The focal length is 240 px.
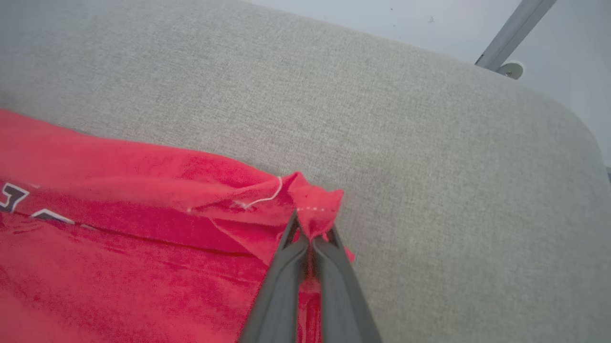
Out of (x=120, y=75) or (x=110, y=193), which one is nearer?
(x=110, y=193)

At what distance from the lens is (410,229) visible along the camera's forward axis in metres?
0.163

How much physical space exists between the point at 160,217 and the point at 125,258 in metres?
0.033

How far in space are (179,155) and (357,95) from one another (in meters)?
0.151

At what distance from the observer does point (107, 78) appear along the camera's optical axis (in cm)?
20.2

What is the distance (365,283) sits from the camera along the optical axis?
152 mm

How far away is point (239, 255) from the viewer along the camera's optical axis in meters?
0.150

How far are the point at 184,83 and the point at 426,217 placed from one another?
0.223m

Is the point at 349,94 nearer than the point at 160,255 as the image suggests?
No

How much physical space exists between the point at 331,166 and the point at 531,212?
153mm

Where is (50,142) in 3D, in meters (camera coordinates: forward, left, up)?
(0.166, 0.188, 0.022)

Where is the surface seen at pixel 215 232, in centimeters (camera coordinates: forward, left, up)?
(15.0, 5.7, -3.9)

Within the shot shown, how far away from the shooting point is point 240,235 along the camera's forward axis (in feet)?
0.489

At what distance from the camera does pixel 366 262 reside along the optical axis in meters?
0.156

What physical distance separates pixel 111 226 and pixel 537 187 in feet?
1.020

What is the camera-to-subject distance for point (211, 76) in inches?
8.11

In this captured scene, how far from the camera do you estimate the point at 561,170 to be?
0.183 m

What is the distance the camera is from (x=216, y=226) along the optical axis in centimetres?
15.0

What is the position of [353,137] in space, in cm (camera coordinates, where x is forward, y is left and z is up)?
(18.8, -3.9, 2.7)

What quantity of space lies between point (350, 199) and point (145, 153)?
15.2cm

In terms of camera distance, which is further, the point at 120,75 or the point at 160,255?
the point at 120,75
